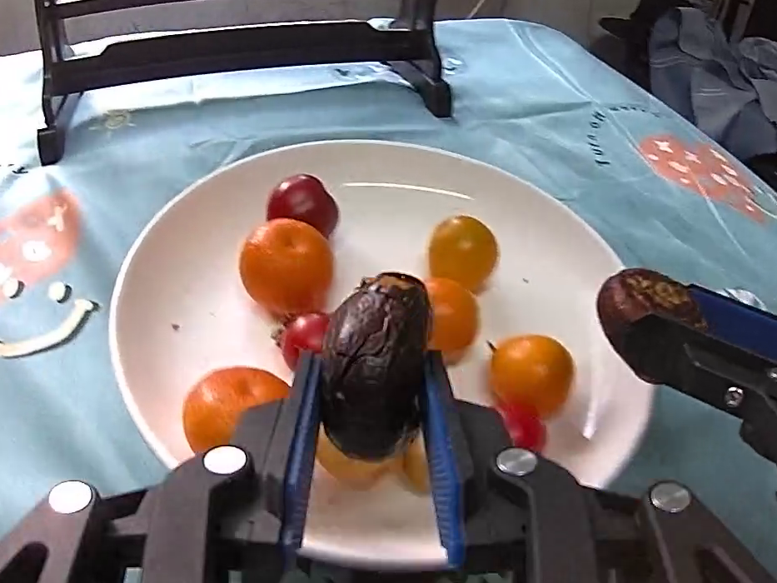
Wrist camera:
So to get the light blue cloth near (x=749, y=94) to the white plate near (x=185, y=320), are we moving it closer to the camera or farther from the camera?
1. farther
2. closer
2. closer
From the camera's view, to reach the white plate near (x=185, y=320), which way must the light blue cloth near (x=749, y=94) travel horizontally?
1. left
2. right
1. left
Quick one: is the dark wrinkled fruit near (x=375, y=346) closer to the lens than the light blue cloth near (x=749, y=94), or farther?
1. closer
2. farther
1. closer
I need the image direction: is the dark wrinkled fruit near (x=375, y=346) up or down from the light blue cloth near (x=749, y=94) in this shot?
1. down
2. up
1. down
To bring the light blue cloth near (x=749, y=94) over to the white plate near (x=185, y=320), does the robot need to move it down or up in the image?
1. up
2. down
2. down
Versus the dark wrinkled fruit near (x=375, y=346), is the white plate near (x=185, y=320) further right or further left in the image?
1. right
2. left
2. left
